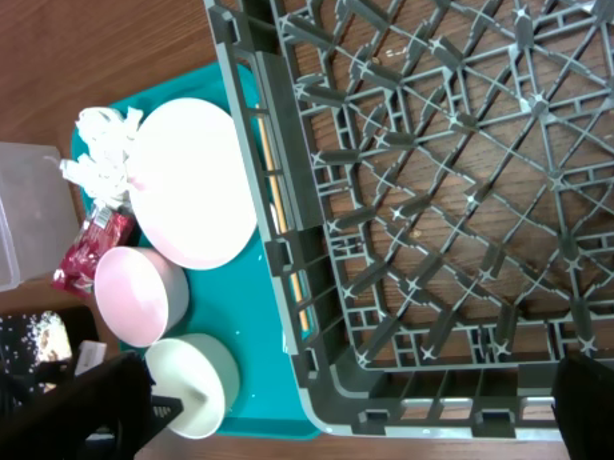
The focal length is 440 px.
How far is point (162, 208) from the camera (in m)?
0.492
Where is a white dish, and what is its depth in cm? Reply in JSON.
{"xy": [190, 192], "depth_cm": 48.0}
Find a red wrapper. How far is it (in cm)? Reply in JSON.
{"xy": [107, 226], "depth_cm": 51.4}
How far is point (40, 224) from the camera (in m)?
0.529
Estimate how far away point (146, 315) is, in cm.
49.3
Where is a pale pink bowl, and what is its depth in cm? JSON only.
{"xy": [139, 282], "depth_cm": 49.2}
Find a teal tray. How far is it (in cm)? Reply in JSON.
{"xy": [231, 314], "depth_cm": 49.7}
